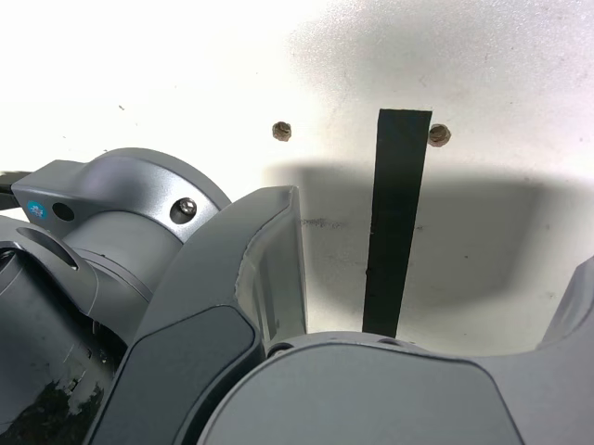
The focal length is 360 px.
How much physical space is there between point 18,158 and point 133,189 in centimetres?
8.8

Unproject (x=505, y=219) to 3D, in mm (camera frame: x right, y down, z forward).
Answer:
(92, -2, 157)

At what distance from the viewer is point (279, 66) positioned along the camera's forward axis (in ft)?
0.47

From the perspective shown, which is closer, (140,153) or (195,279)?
(195,279)

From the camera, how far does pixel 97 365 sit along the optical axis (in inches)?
5.16

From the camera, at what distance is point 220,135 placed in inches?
6.51

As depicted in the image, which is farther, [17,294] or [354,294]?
[354,294]

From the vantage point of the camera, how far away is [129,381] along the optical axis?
6.3cm

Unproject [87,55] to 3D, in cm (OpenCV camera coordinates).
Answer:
(-9.0, -7.4, 15.7)

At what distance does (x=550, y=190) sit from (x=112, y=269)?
7.07 inches

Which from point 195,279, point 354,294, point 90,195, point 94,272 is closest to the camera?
point 195,279

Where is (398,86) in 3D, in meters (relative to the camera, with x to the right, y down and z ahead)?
(0.039, -0.051, 0.136)

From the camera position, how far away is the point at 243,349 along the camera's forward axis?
6.6cm

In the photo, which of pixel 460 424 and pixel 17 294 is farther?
pixel 17 294

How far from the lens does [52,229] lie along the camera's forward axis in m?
0.18

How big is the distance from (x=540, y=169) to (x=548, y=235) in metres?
0.03

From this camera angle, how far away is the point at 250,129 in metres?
0.16

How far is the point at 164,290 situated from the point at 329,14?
0.11 meters

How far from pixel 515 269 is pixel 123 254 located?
178 mm

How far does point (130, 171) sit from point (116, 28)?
0.200 feet

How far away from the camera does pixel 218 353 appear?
66mm

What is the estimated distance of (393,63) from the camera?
13.2cm

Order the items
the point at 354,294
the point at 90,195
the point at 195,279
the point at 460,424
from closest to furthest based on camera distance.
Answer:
the point at 460,424 < the point at 195,279 < the point at 90,195 < the point at 354,294
